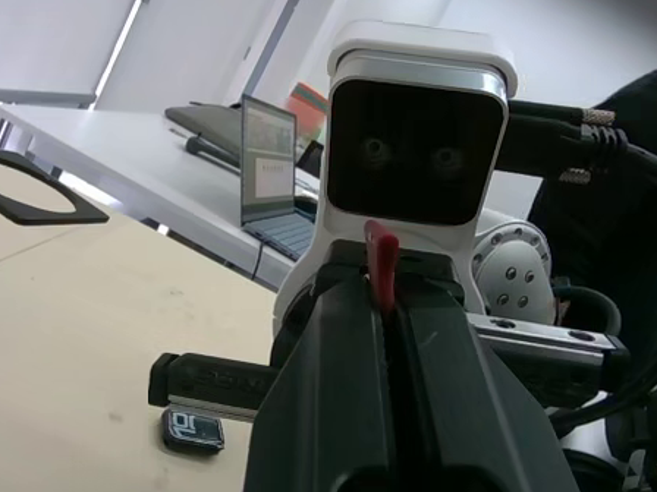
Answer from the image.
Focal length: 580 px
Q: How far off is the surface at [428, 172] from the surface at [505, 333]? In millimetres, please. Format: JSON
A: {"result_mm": 46}
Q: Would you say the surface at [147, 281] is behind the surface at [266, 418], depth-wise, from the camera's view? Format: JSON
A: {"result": true}
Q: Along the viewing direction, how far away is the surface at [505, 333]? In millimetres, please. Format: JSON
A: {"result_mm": 147}
